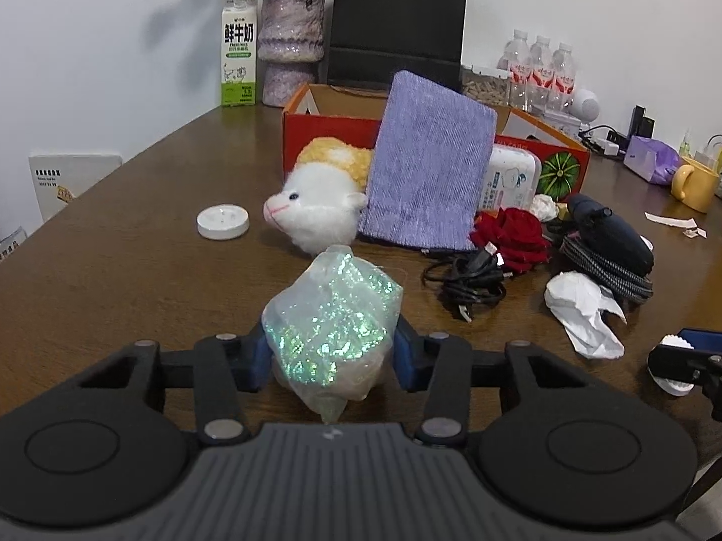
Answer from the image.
(1) Perspective aside, which is smaller, the white round lid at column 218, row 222 or the white plush toy?
Solution: The white round lid.
(2) To place the white round lid at the iridescent plastic bag at column 330, row 327, which direction across the image would it travel, left or right?
Solution: Right.
(3) Does sliding the iridescent plastic bag at column 330, row 327 across to the white round lid bring it closer to the camera or take it farther from the camera?
Solution: Farther.
(4) To be placed on the iridescent plastic bag at column 330, row 327, does the purple cloth at column 435, row 141 have to go down or up in the frame?
Solution: Down.
(5) In comparison with the purple cloth at column 435, row 141, is the white round lid positioned left or right in the photo?
Solution: Left.
(6) Pretend the robot grabs the white plush toy and brings it to the purple cloth at column 435, row 141. Does the gripper carry it left or right in the frame?
Solution: Right.
